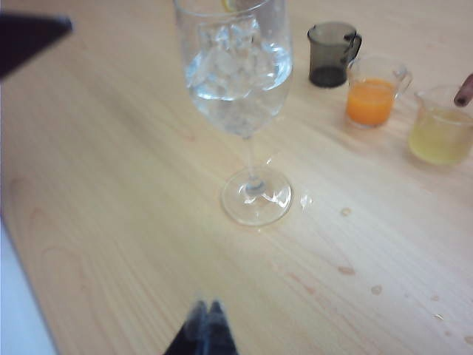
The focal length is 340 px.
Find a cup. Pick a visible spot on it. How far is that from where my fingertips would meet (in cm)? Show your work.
Where the fingertips would meet: at (209, 307), depth ≈ 9.6 cm
Cup: at (335, 41), depth ≈ 43.7 cm
Ahead = object depth − fingertip depth = 43.7 − 9.6 = 34.1 cm
Right of the fingertips ≈ 13.2 cm
Down from the fingertips ≈ -21.2 cm
Straight-line distance = √(ahead² + right² + down²) = √(34.1² + 13.2² + (-21.2)²) = 42.3 cm
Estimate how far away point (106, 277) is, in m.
0.308
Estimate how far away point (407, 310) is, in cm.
25.8
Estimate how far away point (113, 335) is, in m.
0.274
